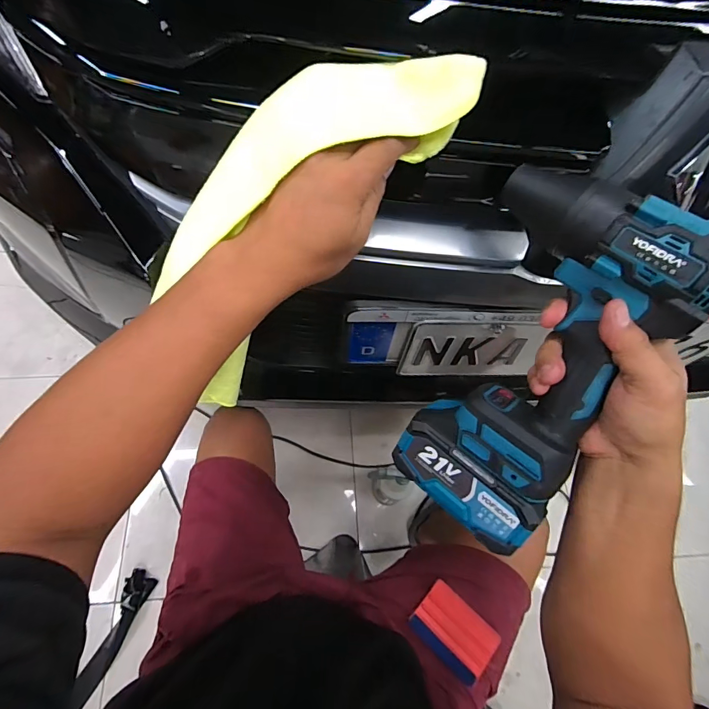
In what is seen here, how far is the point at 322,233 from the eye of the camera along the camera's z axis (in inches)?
9.88

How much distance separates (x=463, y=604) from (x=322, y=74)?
612mm

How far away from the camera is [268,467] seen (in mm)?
674

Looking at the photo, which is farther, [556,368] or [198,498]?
[198,498]

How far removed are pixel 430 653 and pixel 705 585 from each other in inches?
37.72

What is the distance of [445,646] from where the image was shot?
0.51 m

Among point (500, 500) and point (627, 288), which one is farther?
point (500, 500)

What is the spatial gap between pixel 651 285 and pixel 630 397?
0.07 meters

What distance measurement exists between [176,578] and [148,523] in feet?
1.95

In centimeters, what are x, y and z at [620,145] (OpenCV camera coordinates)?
(20.0, -15.7, 30.1)

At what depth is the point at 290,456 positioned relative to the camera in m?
1.07

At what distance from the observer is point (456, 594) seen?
0.54 m

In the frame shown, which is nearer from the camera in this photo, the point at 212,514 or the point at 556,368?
the point at 556,368

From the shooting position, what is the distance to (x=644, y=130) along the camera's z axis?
0.29m

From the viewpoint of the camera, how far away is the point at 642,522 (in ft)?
0.93

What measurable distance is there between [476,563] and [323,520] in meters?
0.56

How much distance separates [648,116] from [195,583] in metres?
0.66

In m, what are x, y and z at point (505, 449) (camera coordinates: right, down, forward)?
(0.108, 0.068, 0.286)

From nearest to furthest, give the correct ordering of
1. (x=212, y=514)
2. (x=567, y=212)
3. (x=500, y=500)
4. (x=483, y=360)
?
(x=567, y=212) → (x=500, y=500) → (x=483, y=360) → (x=212, y=514)

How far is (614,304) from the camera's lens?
240mm

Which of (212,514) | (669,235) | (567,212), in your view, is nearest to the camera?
(669,235)

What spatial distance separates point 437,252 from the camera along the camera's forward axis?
392mm

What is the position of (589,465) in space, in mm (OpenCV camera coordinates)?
(176, 83, 299)
